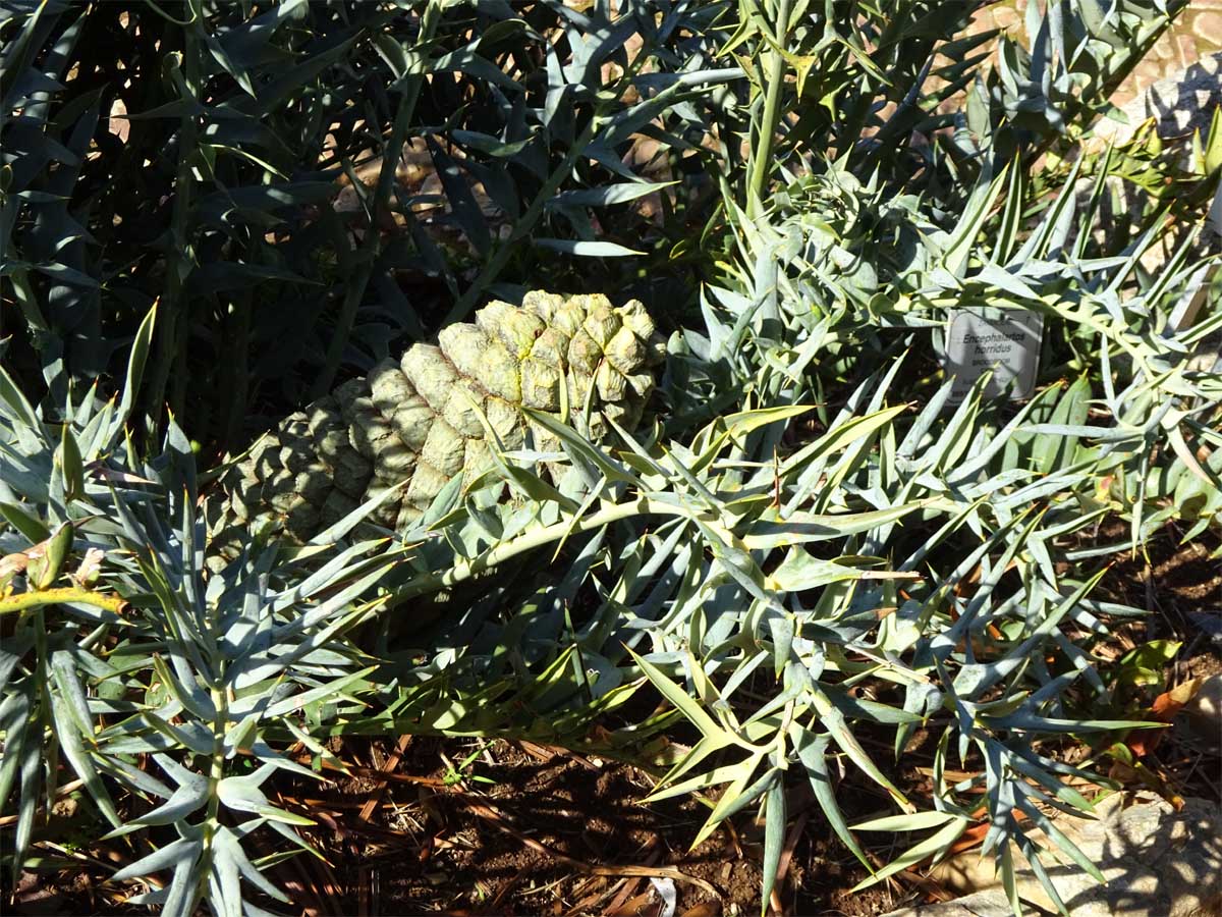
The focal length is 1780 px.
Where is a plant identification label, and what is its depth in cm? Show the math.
Position in the image: (994, 351)
Endpoints: (946, 357), (1039, 344)
Size in the image = √((1039 − 946)² + (357 − 344)²) = 94 px
Physical size ≈ 8.7 cm
Distance from the camera = focal length × physical size / size in the image = 1780 × 8.7 / 94 = 164.7 cm
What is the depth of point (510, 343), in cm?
132.2
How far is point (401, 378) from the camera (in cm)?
134.3
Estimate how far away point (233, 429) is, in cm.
152.9
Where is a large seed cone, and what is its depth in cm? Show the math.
Position in the image: (446, 414)
Endpoints: (219, 520), (652, 322)
Size in the image = √((652 − 219)² + (520 − 322)²) = 476 px
Physical size ≈ 35.7 cm
Distance from the camera = focal length × physical size / size in the image = 1780 × 35.7 / 476 = 133.5 cm
